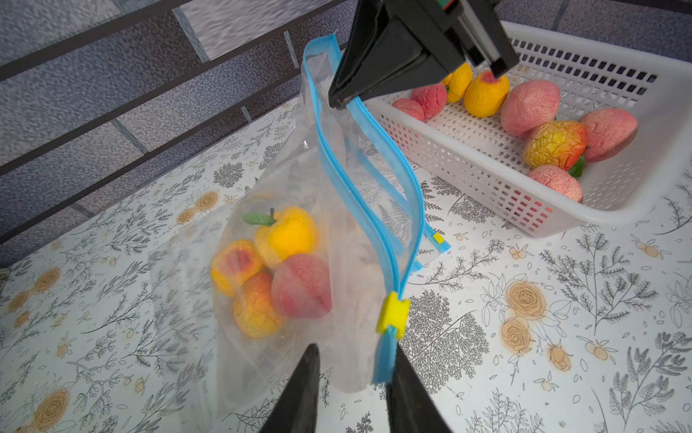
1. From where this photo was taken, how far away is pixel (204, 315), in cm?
31.8 cm
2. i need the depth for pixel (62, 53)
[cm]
34.4 cm
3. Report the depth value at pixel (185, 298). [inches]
13.1 in
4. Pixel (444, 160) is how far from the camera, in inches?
12.4 in
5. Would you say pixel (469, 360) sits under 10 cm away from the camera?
No
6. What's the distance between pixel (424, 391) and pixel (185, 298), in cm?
36.6 cm
